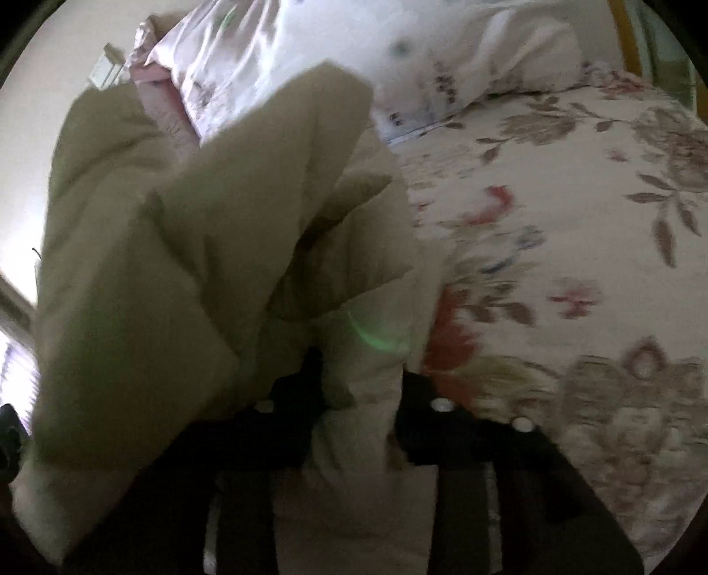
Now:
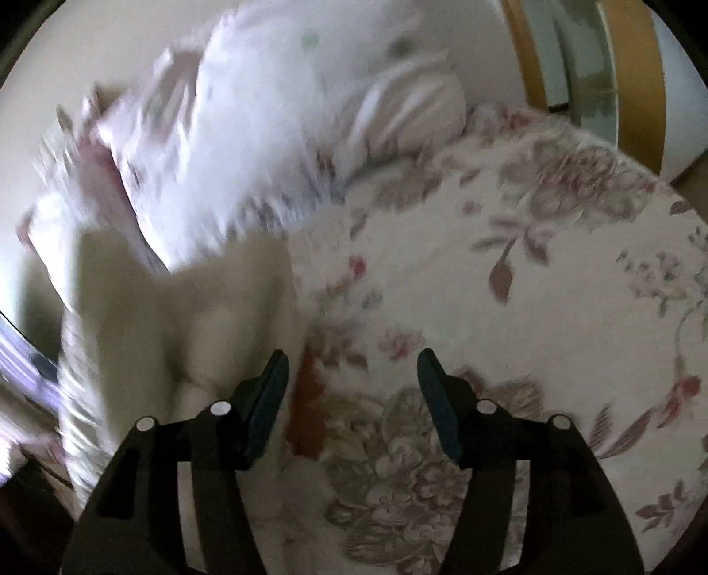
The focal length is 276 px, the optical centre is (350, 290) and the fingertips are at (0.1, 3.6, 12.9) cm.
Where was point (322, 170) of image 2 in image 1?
[440, 89]
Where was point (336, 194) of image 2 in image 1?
[453, 120]
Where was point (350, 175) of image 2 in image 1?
[470, 102]
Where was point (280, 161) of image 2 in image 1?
[391, 72]
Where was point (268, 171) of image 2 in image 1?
[376, 81]
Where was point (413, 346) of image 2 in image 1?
[593, 303]
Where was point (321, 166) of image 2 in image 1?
[440, 85]
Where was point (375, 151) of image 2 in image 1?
[499, 79]
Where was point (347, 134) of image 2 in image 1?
[471, 54]
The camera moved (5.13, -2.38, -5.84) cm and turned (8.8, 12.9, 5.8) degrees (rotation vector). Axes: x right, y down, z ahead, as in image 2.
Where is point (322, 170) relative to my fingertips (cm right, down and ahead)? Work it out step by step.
Match in image 1: (440, 89)
Lens distortion: too large to triangulate
Depth by eye ≈ 29.7 cm
Right of the camera ≈ -3.3 cm
Down from the camera ≈ -13.9 cm
From the fingertips = (right, down, depth) − fingertips = (-3.3, -13.9, 29.7) − (0.1, 3.6, 12.9) = (-3.4, -17.5, 16.8) cm
If I closed now, would that point be between the fingertips? no
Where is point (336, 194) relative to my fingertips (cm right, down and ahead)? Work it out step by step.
Match in image 1: (453, 120)
Lens distortion: too large to triangulate
Depth by eye ≈ 33.2 cm
Right of the camera ≈ -1.8 cm
Down from the camera ≈ -12.0 cm
From the fingertips = (right, down, depth) − fingertips = (-1.8, -12.0, 33.2) − (0.1, 3.6, 12.9) = (-1.9, -15.6, 20.3) cm
If I closed now, would that point be between the fingertips? no
